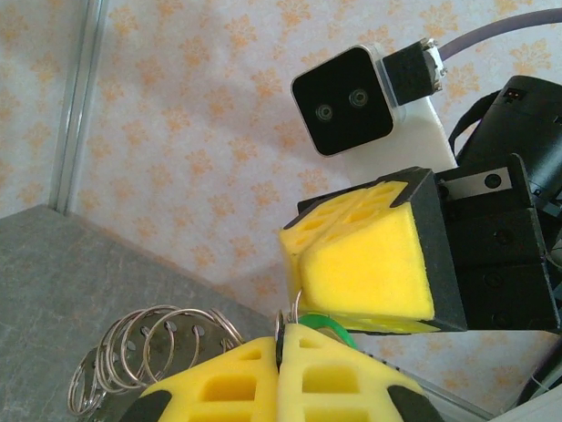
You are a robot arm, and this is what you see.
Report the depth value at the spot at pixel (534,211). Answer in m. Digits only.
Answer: 0.136
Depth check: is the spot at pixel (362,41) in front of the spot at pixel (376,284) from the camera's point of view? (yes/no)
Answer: no
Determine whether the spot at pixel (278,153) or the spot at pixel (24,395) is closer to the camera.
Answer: spot at pixel (24,395)
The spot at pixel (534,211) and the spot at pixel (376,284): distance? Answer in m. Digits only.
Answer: 0.082
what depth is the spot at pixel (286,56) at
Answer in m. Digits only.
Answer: 0.597
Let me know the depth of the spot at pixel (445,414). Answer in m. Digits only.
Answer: 0.669
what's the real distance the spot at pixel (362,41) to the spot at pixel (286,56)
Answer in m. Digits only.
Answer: 0.124
